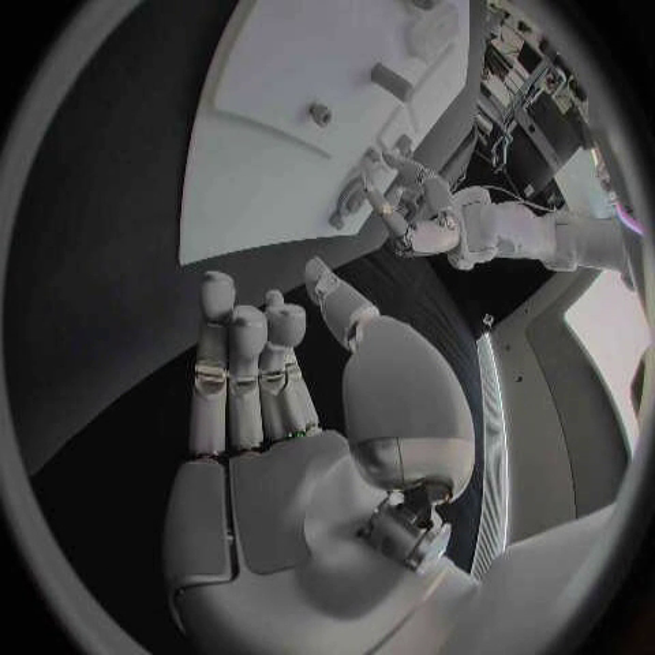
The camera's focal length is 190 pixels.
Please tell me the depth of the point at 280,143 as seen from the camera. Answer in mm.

123

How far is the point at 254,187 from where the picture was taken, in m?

0.140

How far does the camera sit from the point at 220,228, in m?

0.144

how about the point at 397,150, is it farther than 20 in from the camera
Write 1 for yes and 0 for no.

0

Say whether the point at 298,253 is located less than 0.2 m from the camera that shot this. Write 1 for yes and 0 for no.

0

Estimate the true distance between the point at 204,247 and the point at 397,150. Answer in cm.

29.3

